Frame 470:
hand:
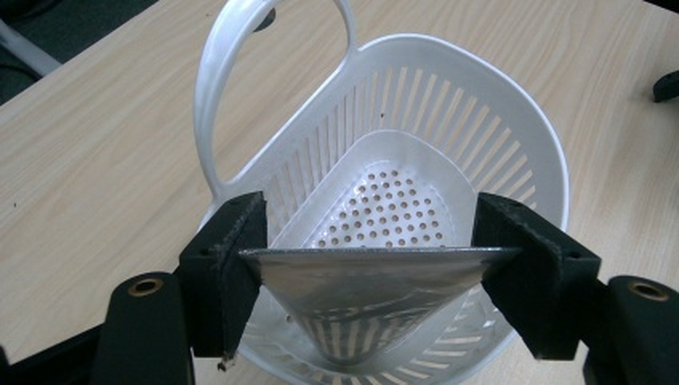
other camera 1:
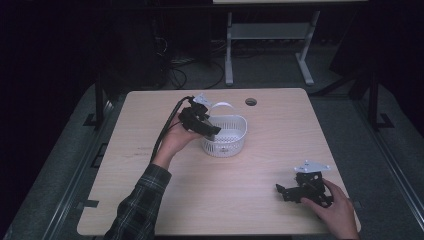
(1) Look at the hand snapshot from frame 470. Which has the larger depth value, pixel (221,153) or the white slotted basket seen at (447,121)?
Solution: Pixel (221,153).
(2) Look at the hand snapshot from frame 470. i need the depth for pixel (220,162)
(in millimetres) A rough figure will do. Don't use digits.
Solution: Two hundred fifty-four millimetres.
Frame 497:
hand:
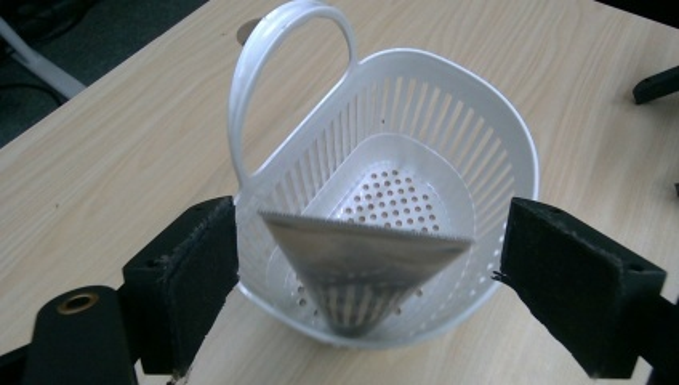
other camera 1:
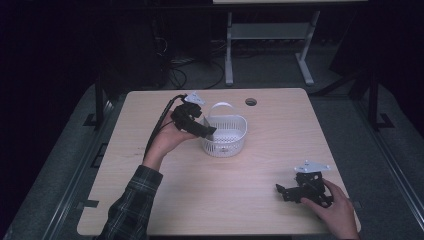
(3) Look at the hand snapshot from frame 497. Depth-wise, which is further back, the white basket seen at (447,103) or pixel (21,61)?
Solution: Pixel (21,61).
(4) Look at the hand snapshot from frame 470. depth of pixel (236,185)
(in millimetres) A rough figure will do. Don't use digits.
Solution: One hundred twenty-one millimetres.
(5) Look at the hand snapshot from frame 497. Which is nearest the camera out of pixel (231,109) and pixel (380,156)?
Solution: Pixel (231,109).
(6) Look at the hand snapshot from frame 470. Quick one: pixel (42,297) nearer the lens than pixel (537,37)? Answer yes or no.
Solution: Yes.
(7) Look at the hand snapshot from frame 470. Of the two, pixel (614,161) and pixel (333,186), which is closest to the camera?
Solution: Pixel (333,186).
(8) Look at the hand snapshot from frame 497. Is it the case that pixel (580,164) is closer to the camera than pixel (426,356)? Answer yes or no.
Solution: No.
